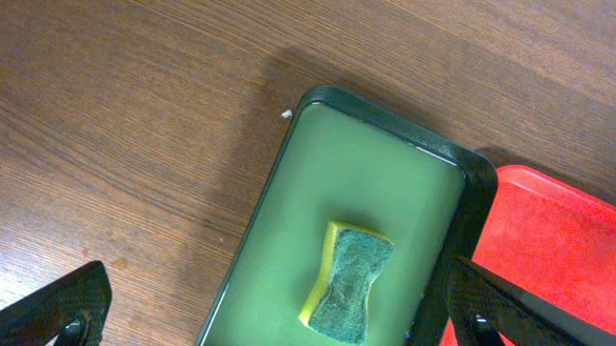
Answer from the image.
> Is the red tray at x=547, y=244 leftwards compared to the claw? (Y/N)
N.
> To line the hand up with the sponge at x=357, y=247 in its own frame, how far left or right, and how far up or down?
The sideways and vertical offset from the gripper's axis to the sponge at x=357, y=247 is 6.5 cm to the right and 12.5 cm down.
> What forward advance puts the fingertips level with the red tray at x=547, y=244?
It's 19.4 cm.
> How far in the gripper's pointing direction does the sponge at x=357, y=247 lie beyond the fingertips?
Approximately 15.7 cm.
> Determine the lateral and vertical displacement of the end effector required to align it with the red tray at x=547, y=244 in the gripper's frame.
It's 26.4 cm to the right and 15.4 cm down.
